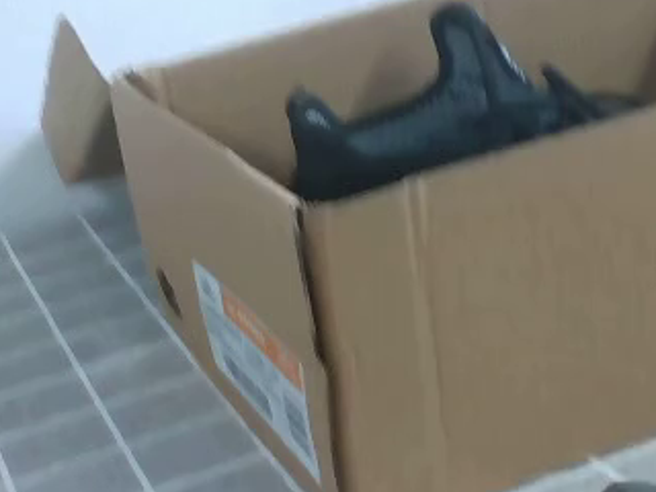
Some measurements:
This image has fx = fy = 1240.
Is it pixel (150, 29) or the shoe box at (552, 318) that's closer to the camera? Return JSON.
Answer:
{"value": "shoe box at (552, 318)"}
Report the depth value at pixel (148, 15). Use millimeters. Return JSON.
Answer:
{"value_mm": 751}
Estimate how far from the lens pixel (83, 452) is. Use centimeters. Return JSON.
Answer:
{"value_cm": 49.6}
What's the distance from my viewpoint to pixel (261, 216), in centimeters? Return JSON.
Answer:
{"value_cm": 39.4}
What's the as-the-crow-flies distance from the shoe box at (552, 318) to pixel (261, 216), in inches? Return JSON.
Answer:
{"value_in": 4.0}
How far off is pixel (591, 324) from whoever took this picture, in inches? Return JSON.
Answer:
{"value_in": 16.5}
